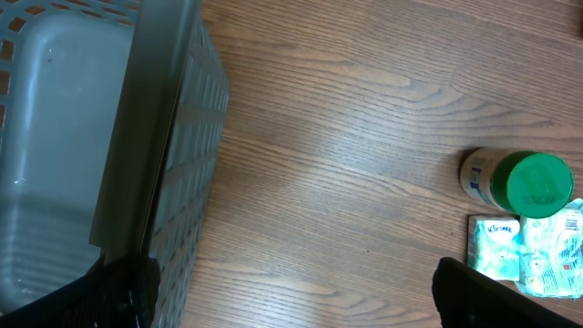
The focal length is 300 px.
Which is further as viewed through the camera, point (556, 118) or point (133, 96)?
point (556, 118)

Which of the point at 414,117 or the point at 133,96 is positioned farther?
the point at 414,117

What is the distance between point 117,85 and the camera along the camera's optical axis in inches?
13.84

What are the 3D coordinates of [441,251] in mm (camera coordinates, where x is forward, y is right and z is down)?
(383, 194, 112)

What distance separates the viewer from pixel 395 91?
0.362 metres

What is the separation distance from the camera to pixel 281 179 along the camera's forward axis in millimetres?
375

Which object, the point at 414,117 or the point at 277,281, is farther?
the point at 277,281

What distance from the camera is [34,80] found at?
0.348m

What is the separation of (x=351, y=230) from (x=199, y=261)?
7.97 inches

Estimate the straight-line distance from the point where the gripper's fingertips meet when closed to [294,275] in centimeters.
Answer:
31.5

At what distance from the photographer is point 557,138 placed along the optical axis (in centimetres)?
36.6

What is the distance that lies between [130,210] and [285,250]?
30.5 centimetres

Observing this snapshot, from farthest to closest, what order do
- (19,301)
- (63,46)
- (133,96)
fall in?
1. (19,301)
2. (63,46)
3. (133,96)

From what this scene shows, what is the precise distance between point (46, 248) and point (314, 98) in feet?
1.267

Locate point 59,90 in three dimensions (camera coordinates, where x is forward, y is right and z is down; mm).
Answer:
(351, -280, -89)

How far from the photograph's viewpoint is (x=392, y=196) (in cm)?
37.6

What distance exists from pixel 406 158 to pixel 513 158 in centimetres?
11.0

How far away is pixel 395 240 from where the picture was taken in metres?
0.382

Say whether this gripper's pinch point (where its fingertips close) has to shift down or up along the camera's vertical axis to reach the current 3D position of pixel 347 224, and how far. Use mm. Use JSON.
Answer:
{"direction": "down", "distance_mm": 43}

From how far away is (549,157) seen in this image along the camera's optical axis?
283 millimetres

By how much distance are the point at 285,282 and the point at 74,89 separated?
355 mm

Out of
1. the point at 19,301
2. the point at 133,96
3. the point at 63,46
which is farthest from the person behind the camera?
the point at 19,301

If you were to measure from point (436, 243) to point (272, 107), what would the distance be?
274 mm

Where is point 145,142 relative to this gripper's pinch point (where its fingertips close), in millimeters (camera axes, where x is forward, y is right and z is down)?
(4, -49, -41)

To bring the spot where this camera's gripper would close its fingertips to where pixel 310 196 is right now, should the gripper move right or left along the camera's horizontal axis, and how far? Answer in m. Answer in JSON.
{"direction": "right", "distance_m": 0.023}

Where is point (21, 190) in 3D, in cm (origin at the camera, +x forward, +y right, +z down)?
(35.9, -33.3, 3.2)

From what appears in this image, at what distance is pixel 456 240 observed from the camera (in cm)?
38.1
